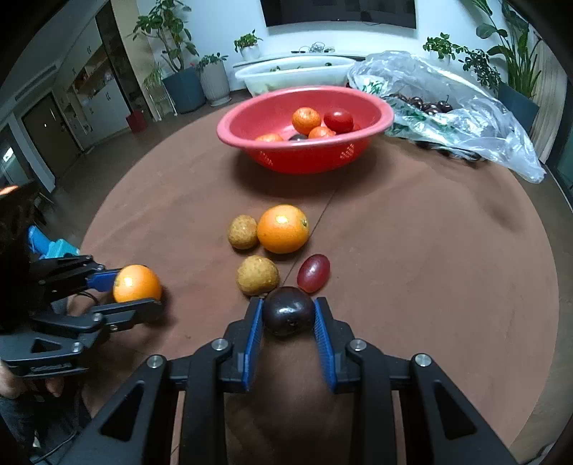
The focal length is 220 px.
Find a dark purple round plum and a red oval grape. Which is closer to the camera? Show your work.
Dark purple round plum: pixel (288, 315), depth ≈ 11.1 cm
Red oval grape: pixel (314, 272), depth ≈ 13.9 cm
Comparison: 11.1 < 13.9
Closer to the camera: dark purple round plum
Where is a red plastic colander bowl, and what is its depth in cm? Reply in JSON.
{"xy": [304, 157], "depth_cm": 17.7}
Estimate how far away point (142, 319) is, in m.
0.124
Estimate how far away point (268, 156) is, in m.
0.187
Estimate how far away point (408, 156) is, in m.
0.219
